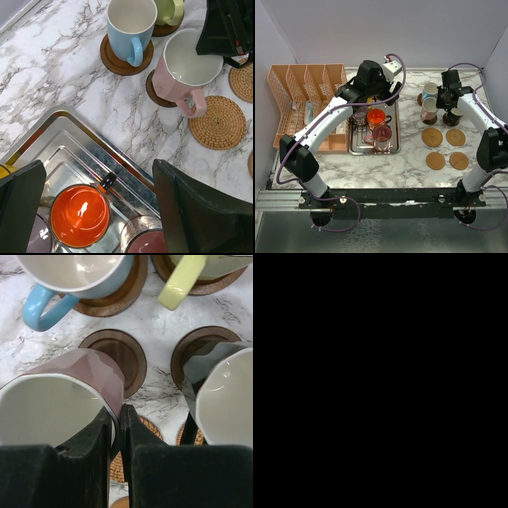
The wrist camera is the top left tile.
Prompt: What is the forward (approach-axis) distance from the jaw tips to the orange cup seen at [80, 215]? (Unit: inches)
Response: Estimated 2.0 inches.

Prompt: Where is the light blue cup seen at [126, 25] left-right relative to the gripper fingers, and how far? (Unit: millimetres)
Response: Something like 44 millimetres to the right.

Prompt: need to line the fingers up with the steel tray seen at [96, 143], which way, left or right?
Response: I'd say left.

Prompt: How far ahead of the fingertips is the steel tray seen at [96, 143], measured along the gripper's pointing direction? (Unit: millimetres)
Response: 178 millimetres along the approach axis.

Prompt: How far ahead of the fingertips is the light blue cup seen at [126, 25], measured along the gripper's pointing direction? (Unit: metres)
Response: Roughly 0.350 metres ahead of the tips.

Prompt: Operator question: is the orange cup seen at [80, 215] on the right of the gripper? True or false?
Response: false

